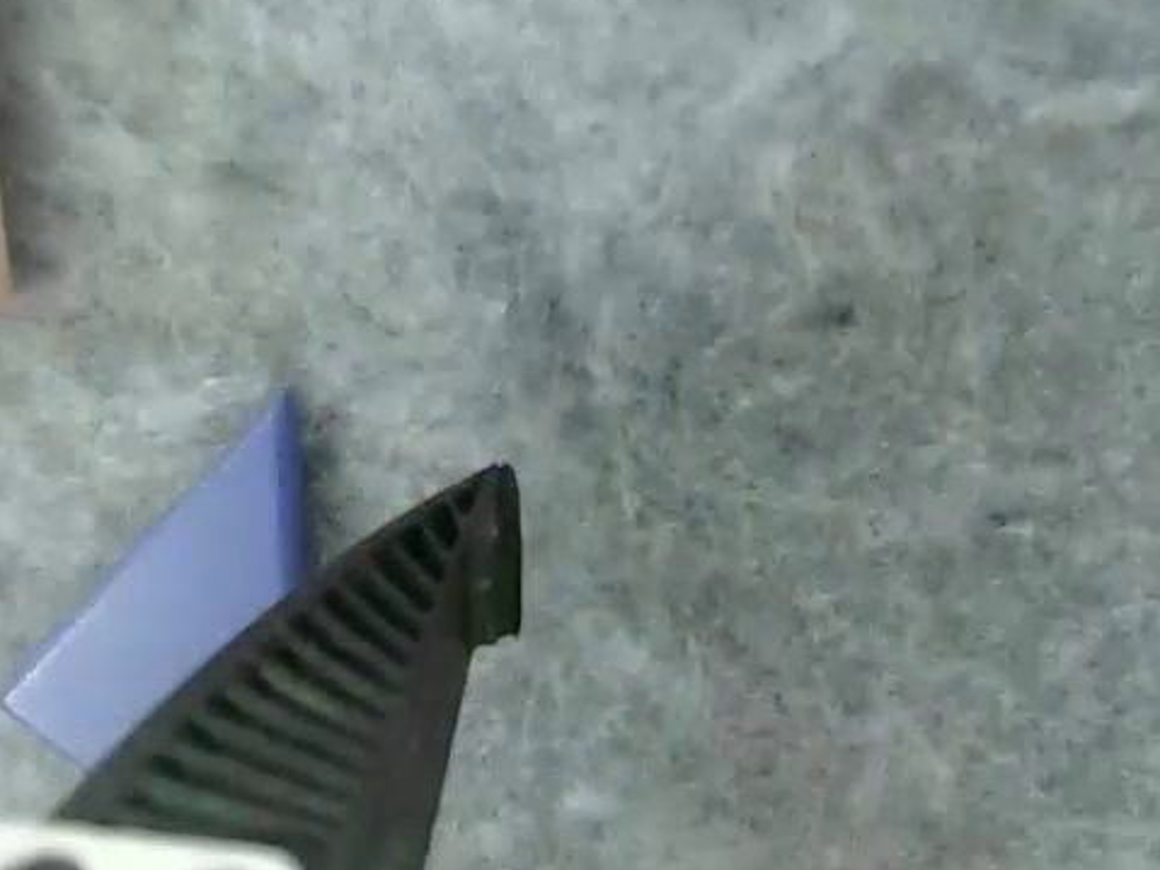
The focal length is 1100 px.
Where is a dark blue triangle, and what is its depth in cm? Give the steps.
Pixel: (221, 556)
Opposite edges: (42, 735), (301, 476)
Size in pixels = sqrt((301 - 42)^2 + (735 - 476)^2) = 366 px
Real size: about 4.2 cm
Depth = focal length * real size / size in pixels = 1100 * 4.2 / 366 = 12.6 cm
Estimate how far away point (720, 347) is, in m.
0.139
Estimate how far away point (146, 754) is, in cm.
8.3
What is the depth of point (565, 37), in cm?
13.5
